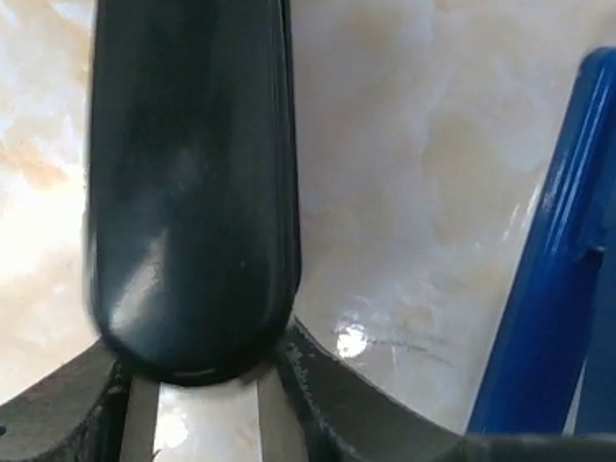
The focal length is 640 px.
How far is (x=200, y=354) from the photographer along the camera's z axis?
0.088 meters

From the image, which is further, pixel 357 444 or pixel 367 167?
pixel 367 167

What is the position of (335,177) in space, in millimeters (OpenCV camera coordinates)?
(6, -13, 165)

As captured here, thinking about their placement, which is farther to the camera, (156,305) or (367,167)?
(367,167)

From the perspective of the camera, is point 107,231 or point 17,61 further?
point 17,61

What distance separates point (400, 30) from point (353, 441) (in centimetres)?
11.5

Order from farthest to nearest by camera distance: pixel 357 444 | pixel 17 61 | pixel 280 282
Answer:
pixel 17 61 → pixel 280 282 → pixel 357 444

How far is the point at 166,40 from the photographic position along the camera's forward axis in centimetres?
9.2

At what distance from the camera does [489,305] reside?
0.173m

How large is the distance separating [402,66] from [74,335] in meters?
0.110

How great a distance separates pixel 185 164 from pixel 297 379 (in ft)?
0.115

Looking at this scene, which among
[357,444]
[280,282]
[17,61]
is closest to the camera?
[357,444]

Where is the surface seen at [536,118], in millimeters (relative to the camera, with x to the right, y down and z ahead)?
(56, -28, 166)

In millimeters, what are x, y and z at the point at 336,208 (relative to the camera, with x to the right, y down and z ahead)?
(7, -6, 166)

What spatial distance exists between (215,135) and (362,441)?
0.150 feet

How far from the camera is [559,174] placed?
0.163 meters

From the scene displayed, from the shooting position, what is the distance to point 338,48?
160 mm

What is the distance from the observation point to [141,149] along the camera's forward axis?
3.51 inches

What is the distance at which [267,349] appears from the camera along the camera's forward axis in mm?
90

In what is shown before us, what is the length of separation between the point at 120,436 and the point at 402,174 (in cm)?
10.8

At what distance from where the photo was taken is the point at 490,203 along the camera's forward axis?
168mm

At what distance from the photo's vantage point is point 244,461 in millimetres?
176
